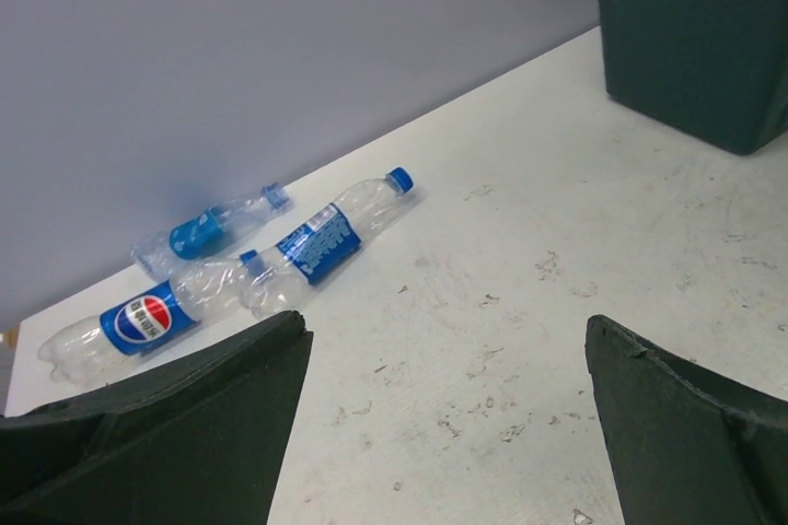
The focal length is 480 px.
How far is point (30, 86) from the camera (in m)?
0.479
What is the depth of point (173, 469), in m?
0.080
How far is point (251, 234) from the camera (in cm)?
62.0
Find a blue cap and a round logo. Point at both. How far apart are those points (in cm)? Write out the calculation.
Blue cap: pixel (400, 175), depth ≈ 55.5 cm
Round logo: pixel (142, 317), depth ≈ 49.5 cm
Gap across the image ≈ 31.0 cm
Depth gap = 55.5 - 49.5 = 6.0 cm
Distance = sqrt(gap across the image^2 + depth gap^2) = sqrt(31.0^2 + 6.0^2) = 31.6 cm
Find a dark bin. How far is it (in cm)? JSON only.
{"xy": [725, 66], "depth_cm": 45.0}
